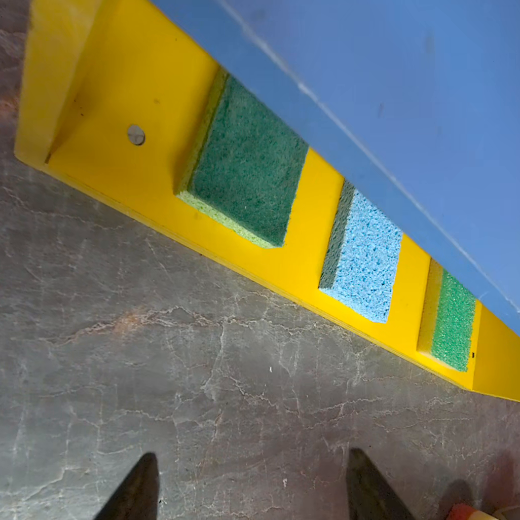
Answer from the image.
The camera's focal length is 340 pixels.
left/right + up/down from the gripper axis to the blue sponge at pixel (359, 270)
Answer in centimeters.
right: 8.7, then down: 3.2
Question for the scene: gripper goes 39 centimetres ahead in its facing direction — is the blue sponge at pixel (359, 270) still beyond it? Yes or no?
No.
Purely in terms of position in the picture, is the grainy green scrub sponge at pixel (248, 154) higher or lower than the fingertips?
Higher.
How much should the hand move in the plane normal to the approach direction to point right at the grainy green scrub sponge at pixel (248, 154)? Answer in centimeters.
left: 0.0, then up: 5.6
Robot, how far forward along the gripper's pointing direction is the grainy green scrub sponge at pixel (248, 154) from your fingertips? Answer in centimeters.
15.1
